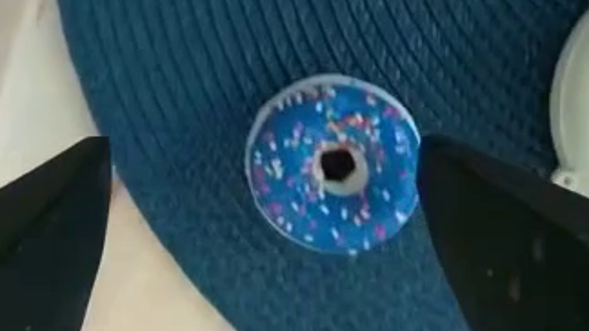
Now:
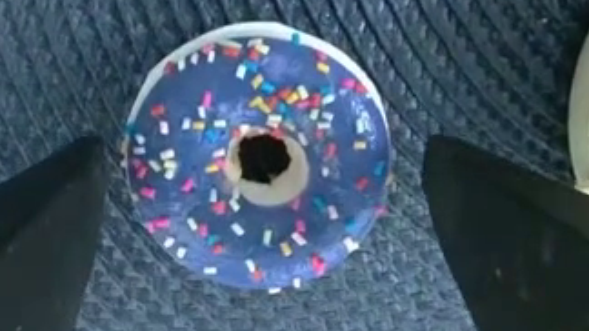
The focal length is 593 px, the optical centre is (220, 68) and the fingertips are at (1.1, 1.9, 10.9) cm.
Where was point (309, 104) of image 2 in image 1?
[364, 125]
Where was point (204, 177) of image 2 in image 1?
[300, 177]
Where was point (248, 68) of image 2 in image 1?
[323, 105]
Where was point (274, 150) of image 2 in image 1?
[343, 158]
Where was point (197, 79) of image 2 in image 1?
[291, 114]
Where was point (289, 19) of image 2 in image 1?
[347, 71]
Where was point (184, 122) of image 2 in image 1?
[285, 142]
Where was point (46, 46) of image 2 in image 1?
[189, 101]
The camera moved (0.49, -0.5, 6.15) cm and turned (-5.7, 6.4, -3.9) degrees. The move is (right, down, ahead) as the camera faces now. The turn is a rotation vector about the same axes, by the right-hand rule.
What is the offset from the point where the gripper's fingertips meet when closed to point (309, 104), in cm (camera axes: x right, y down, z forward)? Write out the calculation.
In image 1: (364, 125)
Lens distortion: small
Without the rotation = (364, 125) rotated by (5.7, -6.4, 3.9) degrees = (293, 72)
Parallax in y = 72 - 104 = -32 px
Pixels from centre = 72 - 68 = 4 px
Depth = (focal length × move down - pixels from centre × move ahead) / parallax = (593 × (-0.5) - 4 × 6.15) / (-32) = (-296.5 - 24.6) / (-32) = -321.1 / (-32) = 10.0 cm
Right of the camera = (x - centre x) × depth / focal length = (309 - 220) × 10.0 / 593 = 1.5 cm
Down from the camera = (y - centre y) × depth / focal length = (104 - 68) × 10.0 / 593 = 0.6 cm
Offset = (right, down, depth) - fingertips = (1.5, 0.6, 10.0) - (1.1, 1.9, 10.9) = (0.4, -1.3, -0.9) cm
Between the fingers? maybe
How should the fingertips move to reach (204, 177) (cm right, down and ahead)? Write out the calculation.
In image 1: (300, 177)
Lens distortion: small
Without the rotation = (300, 177) rotated by (5.7, -6.4, 3.9) degrees = (227, 119)
Parallax in y = 119 - 177 = -58 px
Pixels from centre = 119 - 68 = 51 px
Depth = (focal length × move down - pixels from centre × move ahead) / parallax = (593 × (-0.5) - 51 × 6.15) / (-58) = (-296.5 - 313.65) / (-58) = -610.15 / (-58) = 10.5 cm
Right of the camera = (x - centre x) × depth / focal length = (204 - 220) × 10.5 / 593 = -0.3 cm
Down from the camera = (y - centre y) × depth / focal length = (177 - 68) × 10.5 / 593 = 1.9 cm
Offset = (right, down, depth) - fingertips = (-0.3, 1.9, 10.5) - (1.1, 1.9, 10.9) = (-1.4, 0.0, -0.4) cm
Between the fingers? yes
